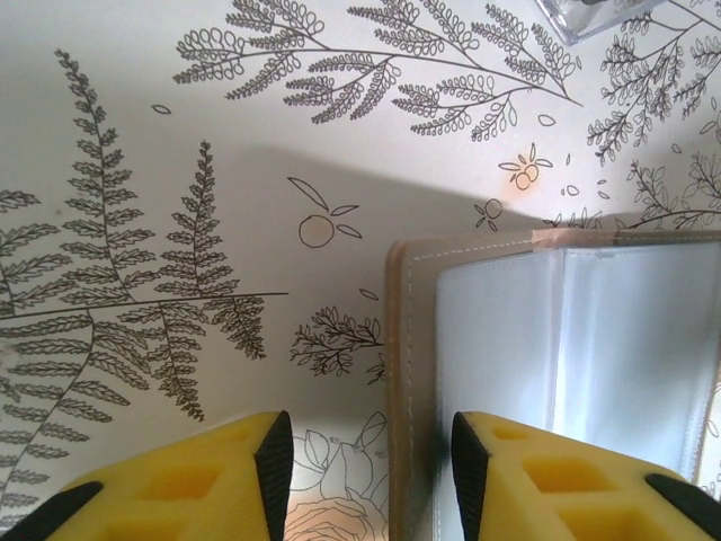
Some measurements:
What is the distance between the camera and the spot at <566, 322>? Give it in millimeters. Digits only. 133
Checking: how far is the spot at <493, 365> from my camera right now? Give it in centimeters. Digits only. 11.8
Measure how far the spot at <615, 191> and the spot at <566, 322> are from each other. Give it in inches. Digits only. 1.9
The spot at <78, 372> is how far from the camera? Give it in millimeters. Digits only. 89
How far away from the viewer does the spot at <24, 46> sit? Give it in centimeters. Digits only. 7.7
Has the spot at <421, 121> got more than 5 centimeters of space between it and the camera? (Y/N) Y
